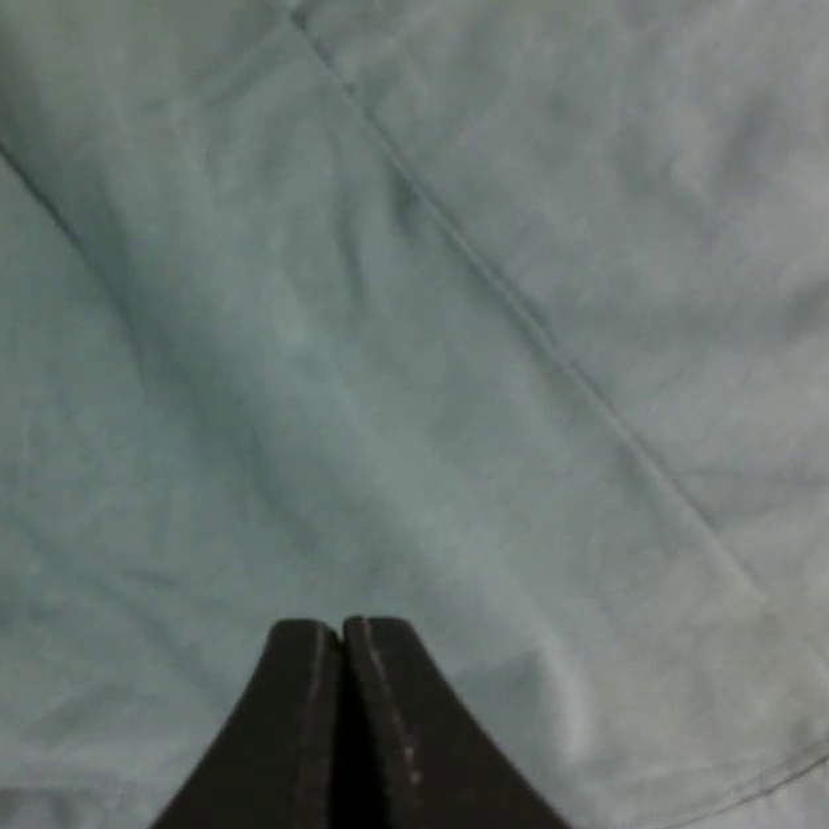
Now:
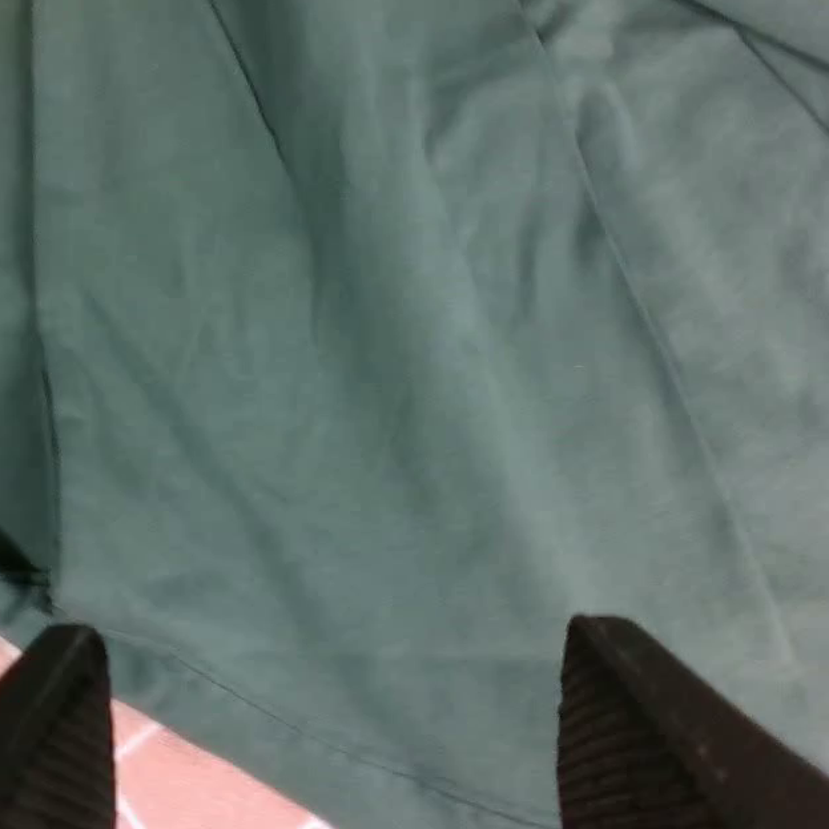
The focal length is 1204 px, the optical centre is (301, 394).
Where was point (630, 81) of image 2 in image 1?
[408, 30]
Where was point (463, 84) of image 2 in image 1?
[229, 90]
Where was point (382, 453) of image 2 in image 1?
[251, 502]
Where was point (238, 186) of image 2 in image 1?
[28, 273]
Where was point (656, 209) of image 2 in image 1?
[471, 154]
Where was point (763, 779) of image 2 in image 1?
on the gripper
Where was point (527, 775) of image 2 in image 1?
hidden
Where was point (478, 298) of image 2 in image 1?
[307, 309]
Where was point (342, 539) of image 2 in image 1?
[235, 605]
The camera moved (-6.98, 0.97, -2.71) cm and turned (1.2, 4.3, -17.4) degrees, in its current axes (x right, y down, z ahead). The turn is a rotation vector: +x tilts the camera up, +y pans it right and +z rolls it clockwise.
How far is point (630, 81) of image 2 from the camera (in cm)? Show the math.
Match in image 1: (408, 30)
Lens distortion: small
With the camera's turn undone = (408, 30) rotated by (-1.2, -4.3, 17.4) degrees = (417, 94)
Parallax in x = 417 - 630 = -213 px
Pixels from centre = 417 - 301 = 116 px
Depth = (focal length · move right - pixels from centre · move ahead) / parallax = (1204 · (-6.98) - 116 · (-2.71)) / (-213) = (-8403.92 - (-314.36)) / (-213) = -8089.56 / (-213) = 38.0 cm
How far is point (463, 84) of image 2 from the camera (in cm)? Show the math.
Match in image 1: (229, 90)
Lens distortion: small
With the camera's turn undone = (229, 90) rotated by (-1.2, -4.3, 17.4) degrees = (230, 94)
Parallax in x = 230 - 463 = -233 px
Pixels from centre = 230 - 301 = -71 px
Depth = (focal length · move right - pixels from centre · move ahead) / parallax = (1204 · (-6.98) - (-71) · (-2.71)) / (-233) = (-8403.92 - 192.41) / (-233) = -8596.33 / (-233) = 36.9 cm
